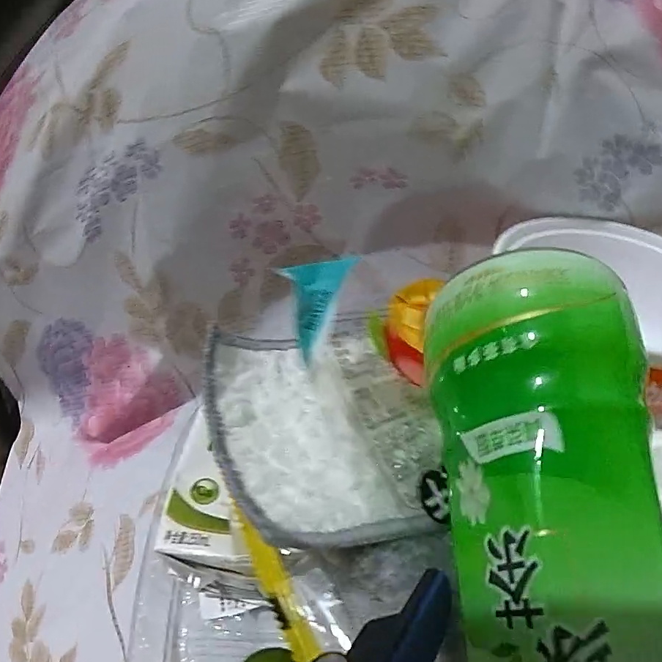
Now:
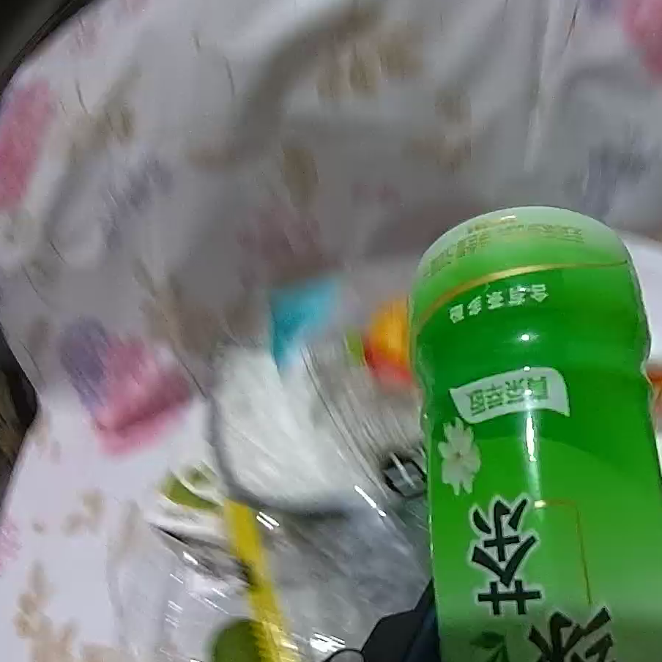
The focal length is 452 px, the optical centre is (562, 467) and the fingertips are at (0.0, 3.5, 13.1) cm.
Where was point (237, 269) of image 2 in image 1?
[230, 261]
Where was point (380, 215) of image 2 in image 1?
[384, 204]
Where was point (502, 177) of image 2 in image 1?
[514, 164]
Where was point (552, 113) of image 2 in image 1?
[567, 98]
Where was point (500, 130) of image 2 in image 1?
[514, 115]
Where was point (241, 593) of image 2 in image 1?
[262, 618]
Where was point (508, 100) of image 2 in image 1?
[523, 84]
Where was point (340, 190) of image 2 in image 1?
[342, 176]
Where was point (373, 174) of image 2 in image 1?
[378, 160]
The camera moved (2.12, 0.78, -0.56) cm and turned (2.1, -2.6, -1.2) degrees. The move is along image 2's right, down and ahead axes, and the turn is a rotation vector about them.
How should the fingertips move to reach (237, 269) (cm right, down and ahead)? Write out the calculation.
Same point in image 1: (230, 261)
Lens distortion: too large to triangulate
Depth by eye: about 20.0 cm
Right of the camera: about -19.5 cm
Down from the camera: about -11.9 cm
From the fingertips = (right, down, depth) - fingertips = (-19.5, -11.9, 20.0) - (0.0, 3.5, 13.1) = (-19.5, -15.4, 6.9) cm
Is that point where the fingertips would close? no
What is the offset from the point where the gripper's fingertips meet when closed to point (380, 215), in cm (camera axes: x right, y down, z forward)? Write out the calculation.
Same point in image 1: (384, 204)
Lens distortion: too large to triangulate
Depth by eye: about 22.1 cm
Right of the camera: about -10.7 cm
Down from the camera: about -14.8 cm
From the fingertips = (right, down, depth) - fingertips = (-10.7, -14.8, 22.1) - (0.0, 3.5, 13.1) = (-10.7, -18.3, 9.0) cm
Is that point where the fingertips would close? no
